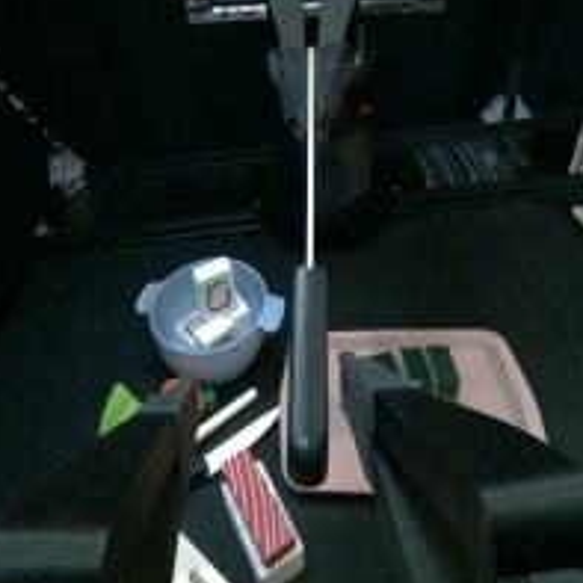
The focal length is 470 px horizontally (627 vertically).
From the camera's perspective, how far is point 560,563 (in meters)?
0.073

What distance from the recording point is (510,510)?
0.073 meters

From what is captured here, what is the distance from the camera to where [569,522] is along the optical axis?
7.4cm

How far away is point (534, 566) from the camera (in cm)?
7.3

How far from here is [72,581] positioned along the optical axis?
0.066m

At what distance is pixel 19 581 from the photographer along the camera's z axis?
6.5cm

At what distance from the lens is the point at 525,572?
2.86 inches

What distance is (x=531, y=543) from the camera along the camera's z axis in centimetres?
7.3

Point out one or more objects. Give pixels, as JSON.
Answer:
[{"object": "grey bowl", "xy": [217, 315]}, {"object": "black handle", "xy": [303, 374]}]
